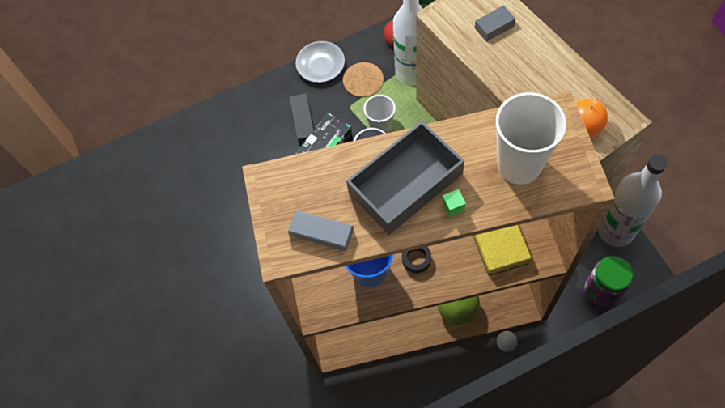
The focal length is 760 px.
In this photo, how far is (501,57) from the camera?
1.416m

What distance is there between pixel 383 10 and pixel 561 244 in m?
1.839

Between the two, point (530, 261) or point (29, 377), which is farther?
point (29, 377)

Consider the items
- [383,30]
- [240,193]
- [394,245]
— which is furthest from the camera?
[383,30]

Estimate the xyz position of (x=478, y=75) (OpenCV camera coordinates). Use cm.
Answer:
(21.3, -23.6, 140.2)

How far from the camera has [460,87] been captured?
1.495 metres

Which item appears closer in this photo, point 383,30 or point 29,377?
point 29,377

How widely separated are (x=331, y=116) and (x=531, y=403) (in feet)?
2.350

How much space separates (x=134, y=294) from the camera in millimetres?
1590

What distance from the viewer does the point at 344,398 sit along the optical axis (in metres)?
1.473

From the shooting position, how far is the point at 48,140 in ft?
8.025

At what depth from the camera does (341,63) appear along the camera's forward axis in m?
1.774

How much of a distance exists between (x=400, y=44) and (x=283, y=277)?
0.802 metres

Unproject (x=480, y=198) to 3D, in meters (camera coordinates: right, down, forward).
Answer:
(0.155, -0.007, 1.005)

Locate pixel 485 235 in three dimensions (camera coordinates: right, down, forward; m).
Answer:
(0.203, 0.051, 1.254)

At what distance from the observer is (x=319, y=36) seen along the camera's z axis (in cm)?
285.0

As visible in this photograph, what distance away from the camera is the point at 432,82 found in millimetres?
1601

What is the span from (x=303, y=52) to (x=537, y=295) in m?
0.782

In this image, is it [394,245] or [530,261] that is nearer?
[394,245]

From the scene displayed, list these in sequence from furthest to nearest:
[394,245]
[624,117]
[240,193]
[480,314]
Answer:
[240,193]
[480,314]
[624,117]
[394,245]

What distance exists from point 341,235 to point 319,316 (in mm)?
303

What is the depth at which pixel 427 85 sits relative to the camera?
163.2cm

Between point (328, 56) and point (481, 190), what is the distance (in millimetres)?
891
